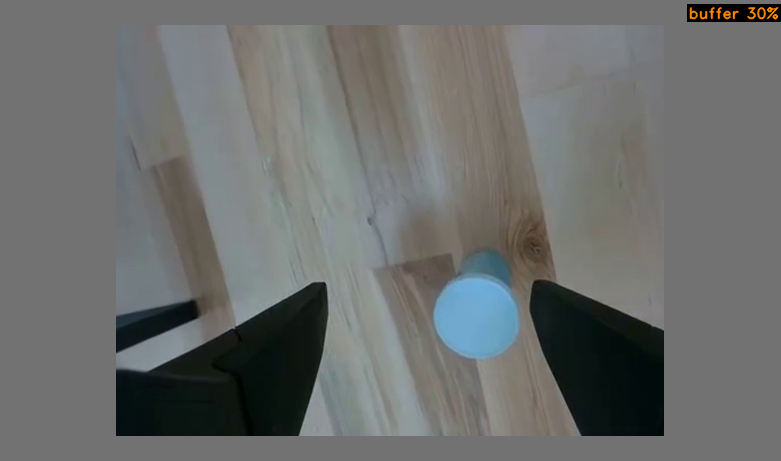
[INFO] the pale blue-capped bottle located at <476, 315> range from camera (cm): 11
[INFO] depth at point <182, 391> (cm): 5
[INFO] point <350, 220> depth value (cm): 19
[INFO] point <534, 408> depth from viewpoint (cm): 17
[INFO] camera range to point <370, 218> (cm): 18
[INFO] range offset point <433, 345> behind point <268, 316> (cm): 10
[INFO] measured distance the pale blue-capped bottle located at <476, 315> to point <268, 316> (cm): 6
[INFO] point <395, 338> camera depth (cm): 19
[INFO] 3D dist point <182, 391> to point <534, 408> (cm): 17
